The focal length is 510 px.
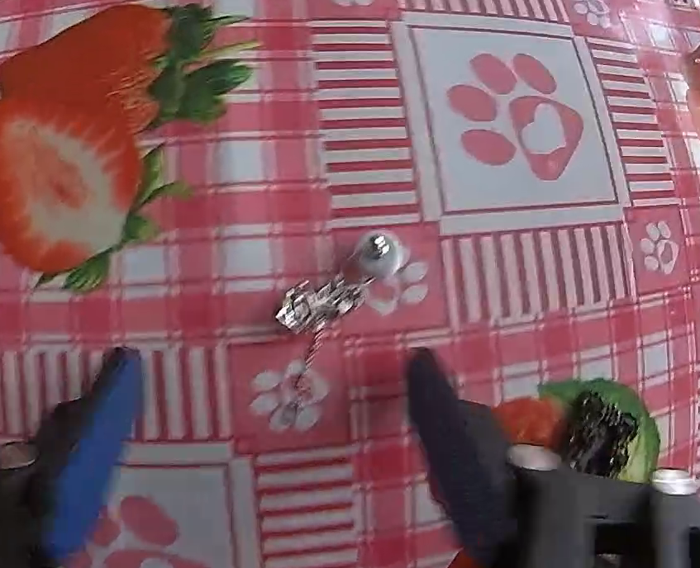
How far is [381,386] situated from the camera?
131 millimetres

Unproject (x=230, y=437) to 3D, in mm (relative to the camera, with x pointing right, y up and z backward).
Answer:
(-29, -40, -123)

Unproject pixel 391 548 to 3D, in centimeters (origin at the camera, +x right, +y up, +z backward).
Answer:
(1.4, -7.3, -12.7)

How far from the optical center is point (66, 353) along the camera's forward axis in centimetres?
11.7

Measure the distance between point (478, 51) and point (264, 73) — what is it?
0.069 meters

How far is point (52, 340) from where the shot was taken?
117 mm

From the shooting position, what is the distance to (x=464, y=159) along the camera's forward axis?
14.2 centimetres

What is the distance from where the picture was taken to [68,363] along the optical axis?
0.117 metres

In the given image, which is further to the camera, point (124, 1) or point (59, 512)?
point (124, 1)

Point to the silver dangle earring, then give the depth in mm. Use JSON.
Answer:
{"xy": [325, 313], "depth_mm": 130}

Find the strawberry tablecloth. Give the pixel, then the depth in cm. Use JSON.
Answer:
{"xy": [118, 123], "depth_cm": 12.6}

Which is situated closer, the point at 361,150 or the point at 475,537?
the point at 475,537

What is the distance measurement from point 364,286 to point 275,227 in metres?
0.028

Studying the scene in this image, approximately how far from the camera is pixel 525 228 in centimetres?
14.4

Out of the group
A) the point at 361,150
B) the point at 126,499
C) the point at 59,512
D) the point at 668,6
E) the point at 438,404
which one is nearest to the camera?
the point at 59,512

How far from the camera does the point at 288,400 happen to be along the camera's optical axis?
127 mm

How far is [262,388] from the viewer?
12.6 centimetres

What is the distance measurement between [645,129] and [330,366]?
0.455ft
